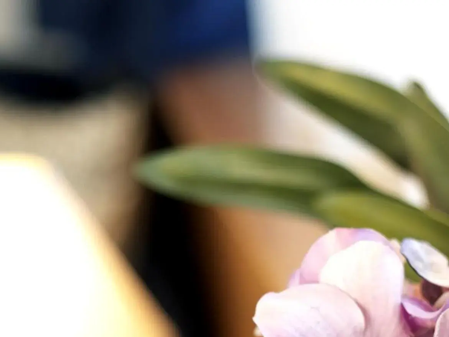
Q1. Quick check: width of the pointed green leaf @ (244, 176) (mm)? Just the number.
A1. 26

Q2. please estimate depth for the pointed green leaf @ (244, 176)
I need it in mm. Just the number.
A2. 823

